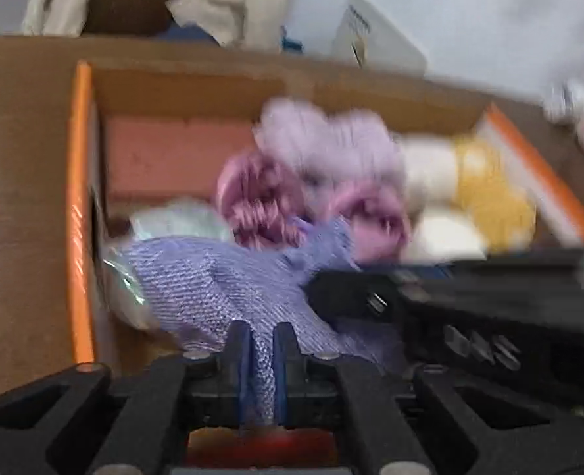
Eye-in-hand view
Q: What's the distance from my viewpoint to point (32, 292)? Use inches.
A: 8.9 in
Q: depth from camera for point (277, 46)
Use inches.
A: 38.4 in
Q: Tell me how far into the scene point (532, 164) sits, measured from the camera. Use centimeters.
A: 35.5 cm
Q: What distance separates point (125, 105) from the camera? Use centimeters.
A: 28.5 cm
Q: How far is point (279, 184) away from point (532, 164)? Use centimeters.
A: 22.3 cm
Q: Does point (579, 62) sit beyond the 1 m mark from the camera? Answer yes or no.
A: No
